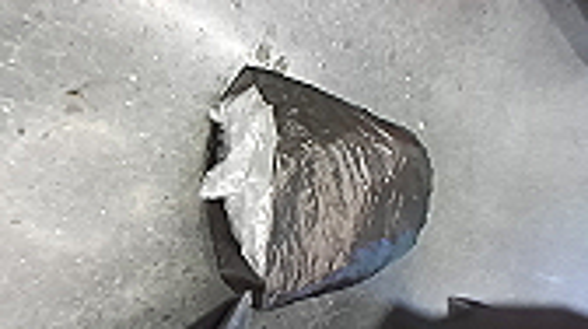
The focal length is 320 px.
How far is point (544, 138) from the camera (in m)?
1.04
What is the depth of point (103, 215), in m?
0.46
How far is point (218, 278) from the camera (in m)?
0.53
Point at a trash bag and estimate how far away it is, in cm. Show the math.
Pixel: (351, 194)
Edge pixels: (302, 298), (328, 93)
Size in the image = sqrt((328 - 302)^2 + (298 - 93)^2) = 207 px
True size ≈ 27.3 cm
Depth = focal length * true size / size in the image = 320 * 27.3 / 207 = 42.2 cm
